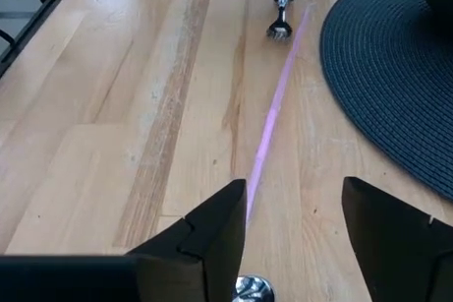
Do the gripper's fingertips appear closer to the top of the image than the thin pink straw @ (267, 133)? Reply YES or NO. NO
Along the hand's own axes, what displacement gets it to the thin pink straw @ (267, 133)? left 0.6 centimeters; down 3.2 centimeters; forward 14.1 centimeters
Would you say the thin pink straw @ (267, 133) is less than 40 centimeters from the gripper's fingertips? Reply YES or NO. YES
